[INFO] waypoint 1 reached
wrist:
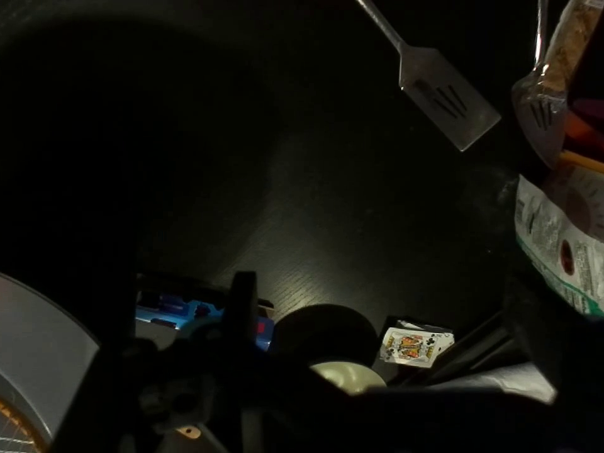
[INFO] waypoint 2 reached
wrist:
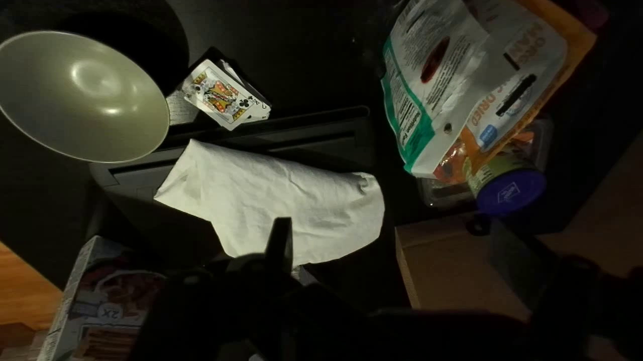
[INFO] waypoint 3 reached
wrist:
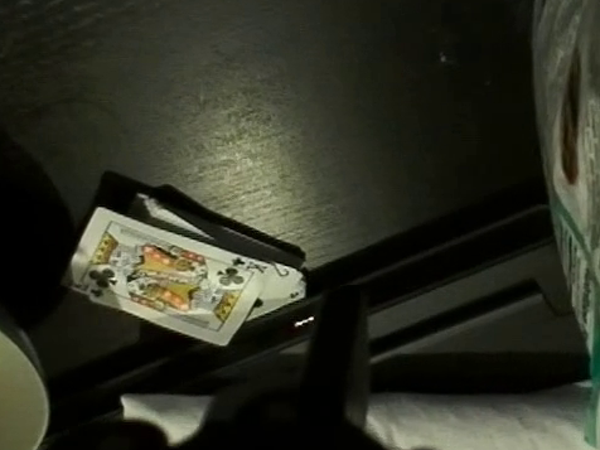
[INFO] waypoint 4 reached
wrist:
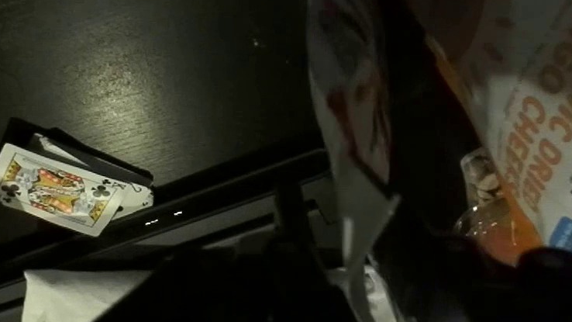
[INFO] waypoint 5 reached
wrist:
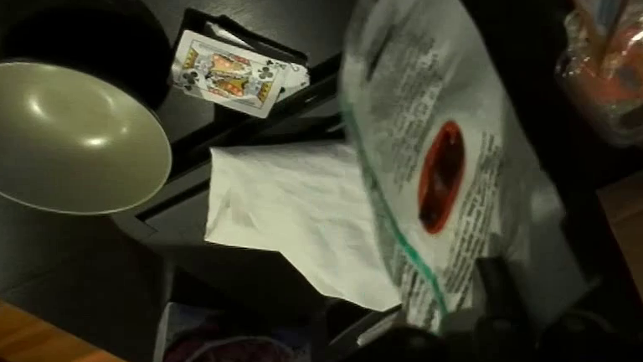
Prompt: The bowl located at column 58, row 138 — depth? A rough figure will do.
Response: 56cm

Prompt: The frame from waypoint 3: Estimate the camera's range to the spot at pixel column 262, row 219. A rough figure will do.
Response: 45cm

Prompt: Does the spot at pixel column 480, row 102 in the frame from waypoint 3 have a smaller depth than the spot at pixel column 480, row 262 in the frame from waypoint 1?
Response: Yep

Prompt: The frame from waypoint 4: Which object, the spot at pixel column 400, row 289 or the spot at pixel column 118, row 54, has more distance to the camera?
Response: The spot at pixel column 118, row 54

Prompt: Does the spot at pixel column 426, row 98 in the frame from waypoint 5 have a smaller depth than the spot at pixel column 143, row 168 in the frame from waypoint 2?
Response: Yep

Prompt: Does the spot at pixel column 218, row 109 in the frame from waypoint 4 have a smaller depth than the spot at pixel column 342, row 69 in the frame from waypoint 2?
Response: Yep

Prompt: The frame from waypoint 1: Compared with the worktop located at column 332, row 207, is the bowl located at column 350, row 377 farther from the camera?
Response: Yep

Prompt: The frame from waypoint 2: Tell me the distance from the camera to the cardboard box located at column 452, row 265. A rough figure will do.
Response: 65cm

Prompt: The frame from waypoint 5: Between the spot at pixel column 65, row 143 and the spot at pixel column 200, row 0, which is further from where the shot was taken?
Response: The spot at pixel column 65, row 143

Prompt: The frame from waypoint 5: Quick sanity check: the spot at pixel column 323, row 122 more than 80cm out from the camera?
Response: Nope

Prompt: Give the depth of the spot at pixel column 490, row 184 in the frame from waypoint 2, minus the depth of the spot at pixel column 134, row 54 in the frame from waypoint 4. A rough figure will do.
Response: 14cm

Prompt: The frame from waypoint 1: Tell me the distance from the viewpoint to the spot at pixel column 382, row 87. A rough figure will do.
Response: 50cm

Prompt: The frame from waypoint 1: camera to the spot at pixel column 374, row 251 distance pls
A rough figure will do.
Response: 60cm

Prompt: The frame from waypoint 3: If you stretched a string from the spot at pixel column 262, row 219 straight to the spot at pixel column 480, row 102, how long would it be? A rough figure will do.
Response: 12cm

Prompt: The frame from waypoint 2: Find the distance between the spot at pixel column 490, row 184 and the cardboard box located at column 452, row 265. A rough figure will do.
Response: 24cm

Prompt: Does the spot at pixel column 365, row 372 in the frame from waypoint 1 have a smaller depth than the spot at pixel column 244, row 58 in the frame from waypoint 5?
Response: Nope

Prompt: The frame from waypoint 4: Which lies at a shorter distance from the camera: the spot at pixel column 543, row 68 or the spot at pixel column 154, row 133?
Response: The spot at pixel column 543, row 68

